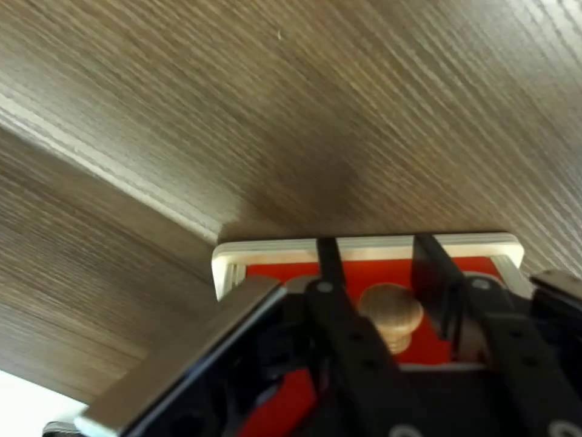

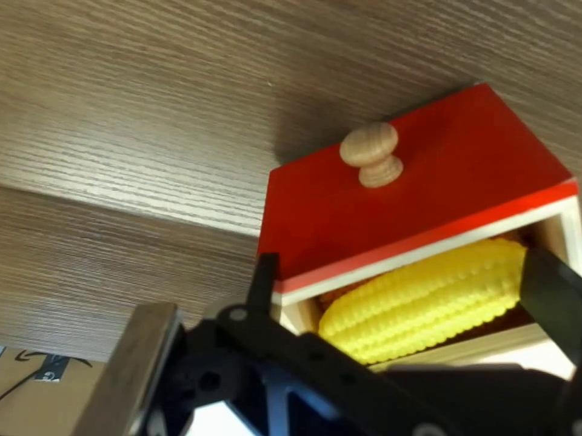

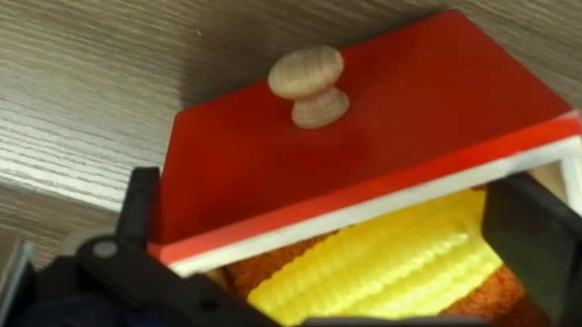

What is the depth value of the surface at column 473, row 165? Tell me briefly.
Roughly 15.2 cm.
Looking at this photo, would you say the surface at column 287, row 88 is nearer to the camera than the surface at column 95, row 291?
No
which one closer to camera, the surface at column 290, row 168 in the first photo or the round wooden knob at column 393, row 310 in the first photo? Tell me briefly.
That would be the round wooden knob at column 393, row 310 in the first photo.
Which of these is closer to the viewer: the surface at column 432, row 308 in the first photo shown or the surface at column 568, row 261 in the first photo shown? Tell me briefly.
Closer: the surface at column 432, row 308 in the first photo shown
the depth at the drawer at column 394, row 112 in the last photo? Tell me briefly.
I'd say 17.7 cm.
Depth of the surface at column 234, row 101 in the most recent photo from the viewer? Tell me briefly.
It's 22.3 cm away.
